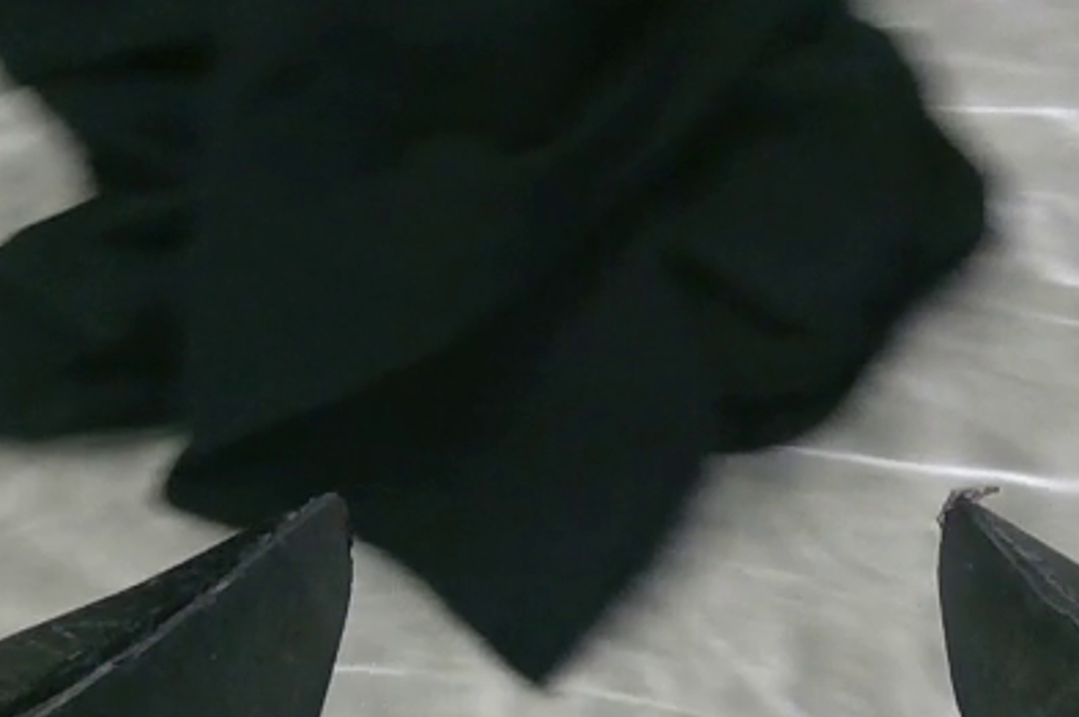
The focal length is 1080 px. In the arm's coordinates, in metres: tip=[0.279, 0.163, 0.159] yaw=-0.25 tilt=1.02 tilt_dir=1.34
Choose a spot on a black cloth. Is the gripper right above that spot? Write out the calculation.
Black cloth: pixel (524, 192)
Spot straight below the gripper: (677, 536)
Error right in the image ≈ -0.029 m
Error up in the image ≈ 0.069 m
Image right, in the arm's axes = (cos(yaw), sin(yaw)) = (cos(-0.25), sin(-0.25)) = (0.969, -0.247)
Image up, in the arm's axes = (-sin(yaw), cos(yaw)) = (0.247, 0.969)
Move = error right · image right + error up · image up = -0.029 · (0.969, -0.247) + 0.069 · (0.247, 0.969) = (-0.011, 0.074) m
New position = tip + move = (0.279, 0.163) + (-0.011, 0.074) = (0.268, 0.237) m
Distance to move = √((-0.011)² + 0.074²) = 0.075 m
Lined up (within 0.02 m)? 0.075 ≥ 0.02, so no
